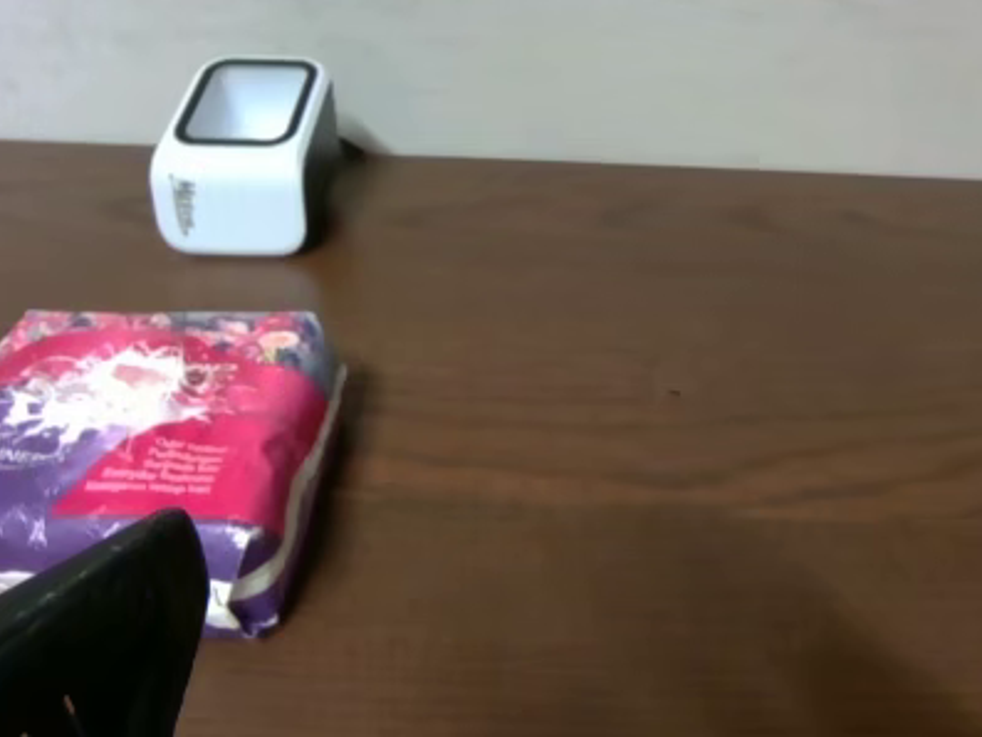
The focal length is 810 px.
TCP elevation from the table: 16.3 cm.
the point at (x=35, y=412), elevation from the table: 6.0 cm.
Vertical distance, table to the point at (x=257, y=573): 3.5 cm.
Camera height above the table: 24.2 cm.
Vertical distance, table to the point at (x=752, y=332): 0.0 cm.
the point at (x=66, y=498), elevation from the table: 5.9 cm.
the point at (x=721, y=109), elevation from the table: 4.8 cm.
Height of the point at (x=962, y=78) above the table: 7.7 cm.
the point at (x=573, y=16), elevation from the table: 11.0 cm.
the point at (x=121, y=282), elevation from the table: 0.0 cm.
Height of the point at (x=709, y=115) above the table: 4.3 cm.
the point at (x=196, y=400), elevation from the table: 6.2 cm.
